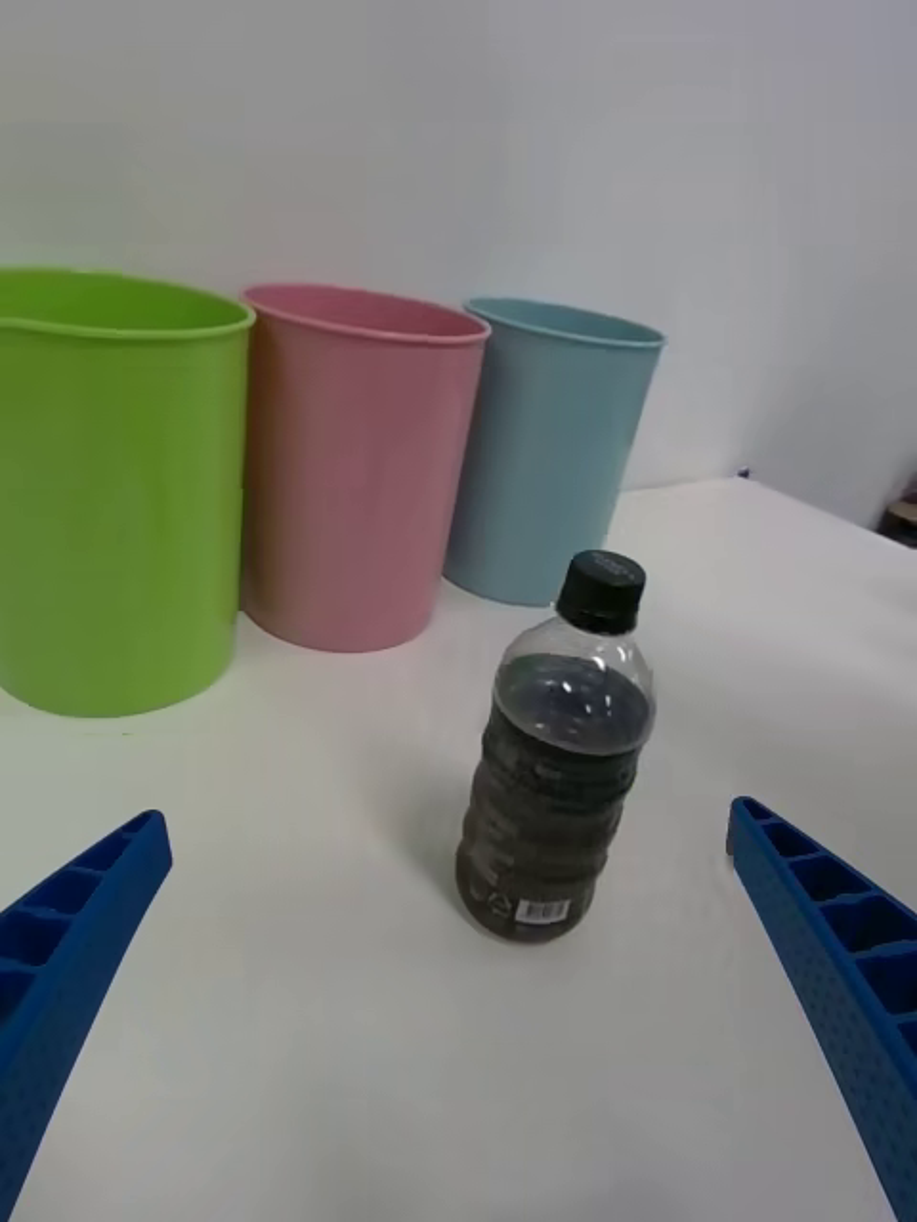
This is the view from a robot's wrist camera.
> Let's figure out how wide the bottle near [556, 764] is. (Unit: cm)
It measures about 6.5 cm.
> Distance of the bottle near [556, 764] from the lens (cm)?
Around 29.6 cm.
